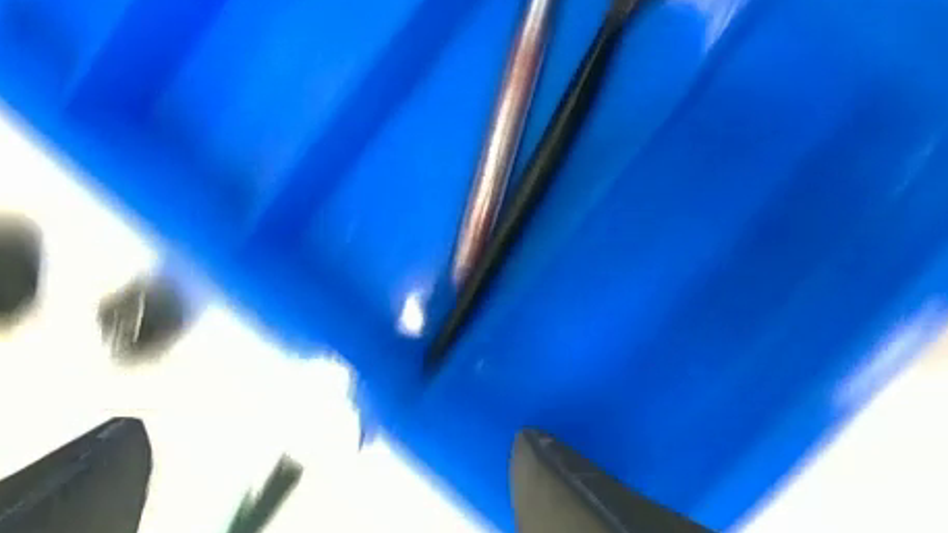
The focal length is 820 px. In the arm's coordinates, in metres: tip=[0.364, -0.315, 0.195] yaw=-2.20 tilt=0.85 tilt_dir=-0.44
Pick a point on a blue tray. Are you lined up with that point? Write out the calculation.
Blue tray: pixel (254, 36)
Going straight down, the gripper lands at: (428, 377)
Offset right in the image ~ -0.074 m
Offset up in the image ~ 0.132 m
Image right, in the arm's axes = (cos(yaw), sin(yaw)) = (cos(-2.20), sin(-2.20)) = (-0.589, -0.808)
Image up, in the arm's axes = (-sin(yaw), cos(yaw)) = (0.808, -0.589)
Move = offset right * image right + offset up * image up = -0.074 * (-0.589, -0.808) + 0.132 * (0.808, -0.589) = (0.150, -0.018) m
Goal = tip + move = (0.364, -0.315) + (0.150, -0.018) = (0.514, -0.333) m
Distance to move = sqrt(0.150**2 + (-0.018)**2) = 0.151 m
Lined up (within 0.02 m)? 0.151 >= 0.02, so no
